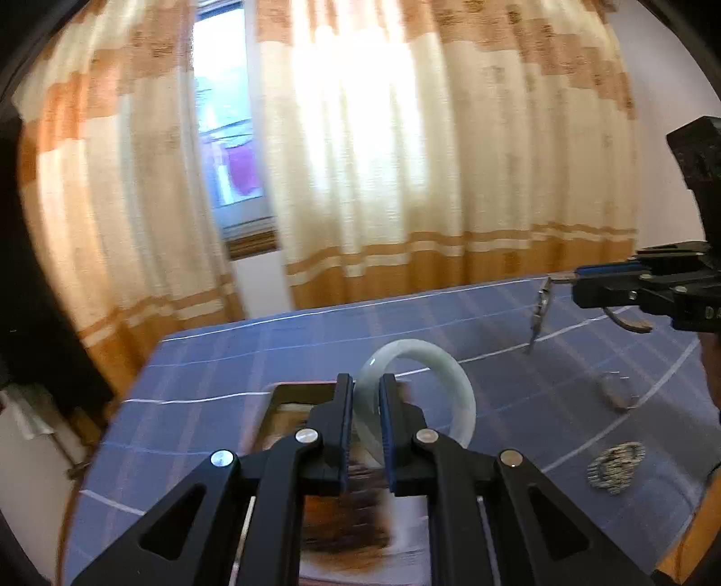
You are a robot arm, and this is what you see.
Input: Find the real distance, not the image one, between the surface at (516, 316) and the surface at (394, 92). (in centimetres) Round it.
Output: 67 cm
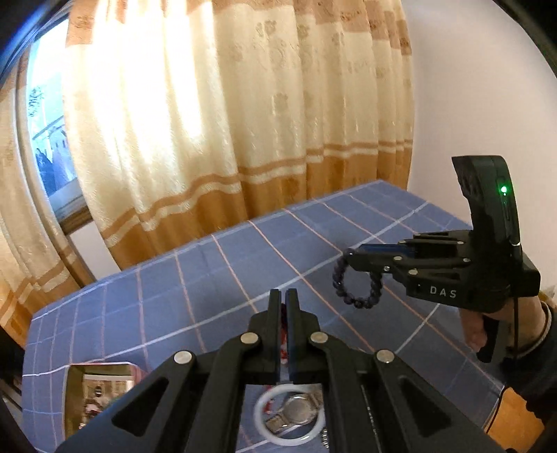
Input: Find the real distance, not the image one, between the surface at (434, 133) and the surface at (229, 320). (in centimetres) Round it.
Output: 170 cm
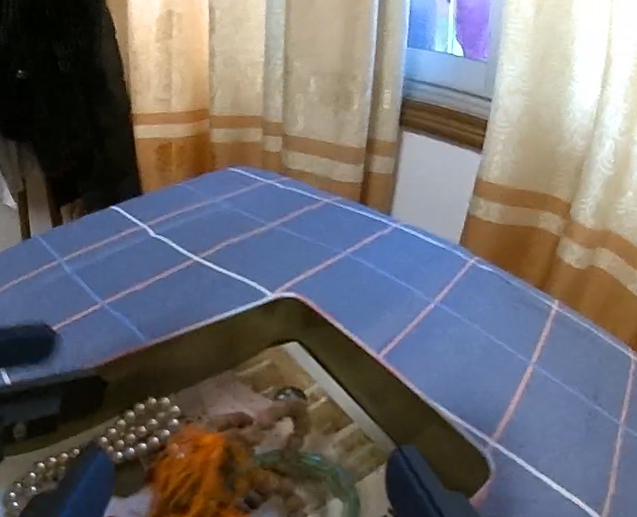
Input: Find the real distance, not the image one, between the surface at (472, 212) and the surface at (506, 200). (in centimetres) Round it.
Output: 7 cm
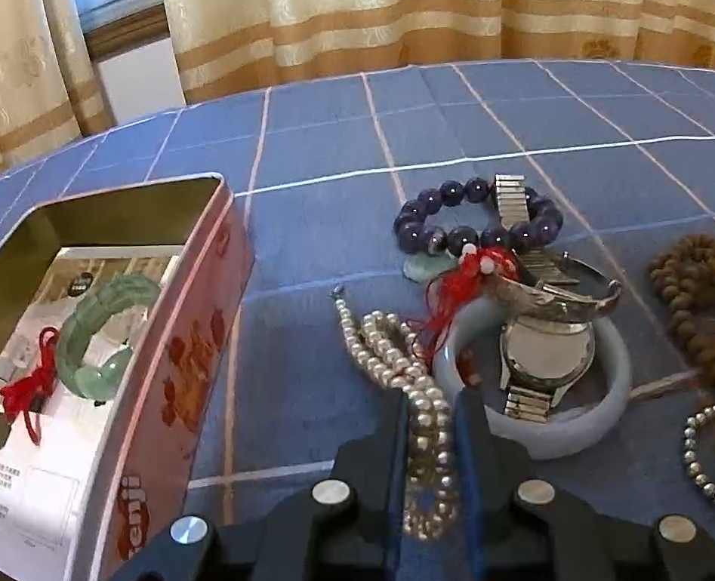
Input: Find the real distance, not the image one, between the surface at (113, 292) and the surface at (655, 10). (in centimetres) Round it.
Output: 105 cm
